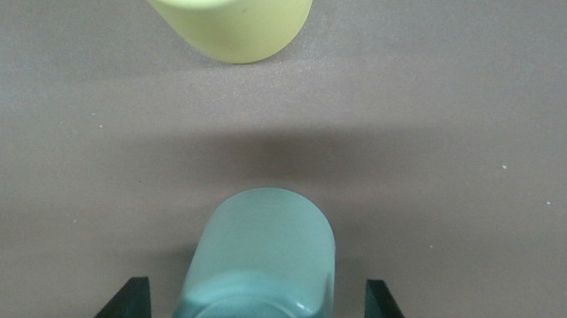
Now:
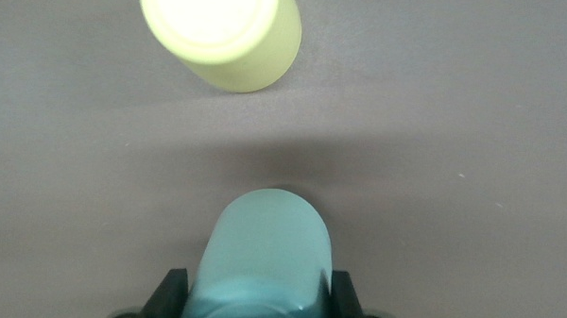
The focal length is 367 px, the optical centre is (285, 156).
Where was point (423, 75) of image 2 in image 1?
[463, 43]
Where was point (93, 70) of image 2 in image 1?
[59, 34]
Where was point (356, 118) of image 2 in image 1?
[379, 96]
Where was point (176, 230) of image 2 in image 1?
[160, 230]
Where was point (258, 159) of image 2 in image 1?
[259, 144]
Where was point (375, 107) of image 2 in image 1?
[403, 82]
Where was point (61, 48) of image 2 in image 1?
[20, 7]
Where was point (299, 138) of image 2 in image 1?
[309, 120]
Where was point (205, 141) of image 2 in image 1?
[195, 122]
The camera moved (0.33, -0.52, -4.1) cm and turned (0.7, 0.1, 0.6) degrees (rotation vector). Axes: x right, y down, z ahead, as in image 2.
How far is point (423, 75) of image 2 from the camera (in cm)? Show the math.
Same point in image 1: (463, 43)
Lens distortion: small
With the camera's turn undone = (463, 43) rotated by (-0.7, -0.1, -0.6) degrees = (460, 46)
Parallax in x = 460 - 423 = 37 px
Pixels from centre = 460 - 285 = 175 px
Depth = (focal length × move right - pixels from centre × move ahead) / parallax = (367 × 0.33 - 175 × (-4.1)) / 37 = (121.11 - (-717.5)) / 37 = 838.61 / 37 = 22.7 cm
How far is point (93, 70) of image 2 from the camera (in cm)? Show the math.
Same point in image 1: (59, 34)
Lens distortion: small
With the camera's turn undone = (59, 34) rotated by (-0.7, -0.1, -0.6) degrees = (58, 41)
Parallax in x = 58 - 93 = -35 px
Pixels from centre = 58 - 285 = -227 px
Depth = (focal length × move right - pixels from centre × move ahead) / parallax = (367 × 0.33 - (-227) × (-4.1)) / (-35) = (121.11 - 930.7) / (-35) = -809.59 / (-35) = 23.1 cm
